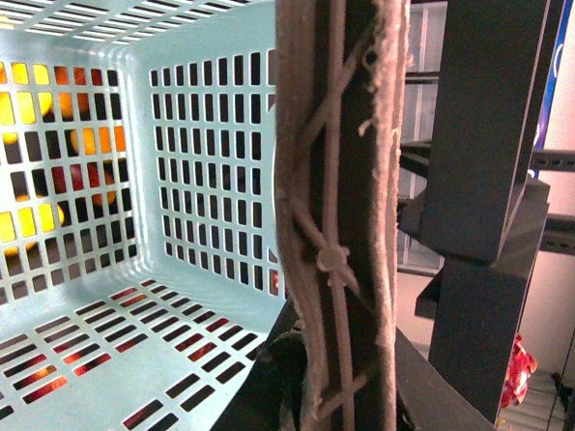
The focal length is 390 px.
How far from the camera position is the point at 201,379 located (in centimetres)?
27.3

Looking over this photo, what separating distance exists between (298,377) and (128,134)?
1.092ft

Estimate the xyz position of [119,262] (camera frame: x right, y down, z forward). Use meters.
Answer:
(-0.163, 0.045, 0.374)

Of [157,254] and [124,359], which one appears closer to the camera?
[124,359]

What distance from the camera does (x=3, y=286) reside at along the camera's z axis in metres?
0.295

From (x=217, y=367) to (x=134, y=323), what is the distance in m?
0.089

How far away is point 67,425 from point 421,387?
0.822ft

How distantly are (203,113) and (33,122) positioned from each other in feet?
0.415

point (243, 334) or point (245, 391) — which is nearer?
point (245, 391)

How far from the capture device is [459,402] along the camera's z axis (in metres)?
0.066

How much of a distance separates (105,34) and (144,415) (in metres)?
0.267

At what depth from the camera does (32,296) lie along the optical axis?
31.2 cm

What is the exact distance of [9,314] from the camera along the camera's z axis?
0.300 meters

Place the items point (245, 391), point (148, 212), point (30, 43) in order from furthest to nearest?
point (148, 212) > point (30, 43) > point (245, 391)

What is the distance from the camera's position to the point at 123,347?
0.970 ft

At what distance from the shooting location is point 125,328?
316mm

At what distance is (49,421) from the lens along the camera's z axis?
237mm

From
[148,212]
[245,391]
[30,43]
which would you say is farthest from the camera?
[148,212]

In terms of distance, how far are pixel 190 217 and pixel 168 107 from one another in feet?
0.336

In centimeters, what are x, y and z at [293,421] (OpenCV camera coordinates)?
(0.1, 3.4, 6.3)

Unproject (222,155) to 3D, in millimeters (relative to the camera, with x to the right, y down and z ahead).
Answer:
(-55, -51, 328)

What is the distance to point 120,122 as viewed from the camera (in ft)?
1.129
